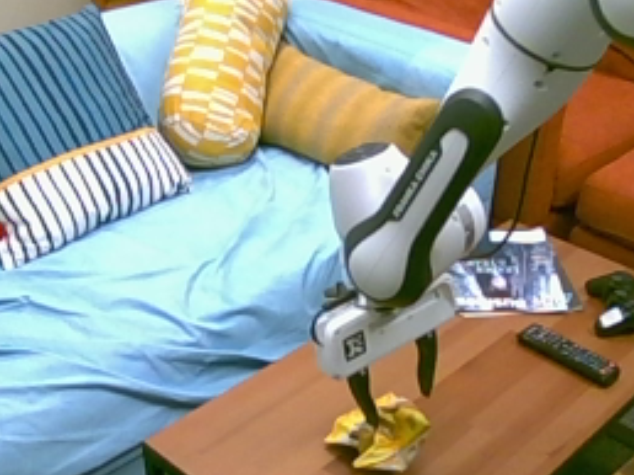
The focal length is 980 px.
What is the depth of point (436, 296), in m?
1.205
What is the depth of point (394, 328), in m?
1.176
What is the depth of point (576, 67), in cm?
85.5
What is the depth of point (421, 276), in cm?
97.2
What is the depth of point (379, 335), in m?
1.166
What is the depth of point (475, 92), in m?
0.871
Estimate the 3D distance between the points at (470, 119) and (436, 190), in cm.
7.7
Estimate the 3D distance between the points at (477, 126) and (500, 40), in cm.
7.6
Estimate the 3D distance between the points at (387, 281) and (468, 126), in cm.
18.2
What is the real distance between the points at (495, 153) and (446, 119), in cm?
5.5
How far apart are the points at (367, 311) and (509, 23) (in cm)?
40.5
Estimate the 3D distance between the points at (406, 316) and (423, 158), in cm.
30.9
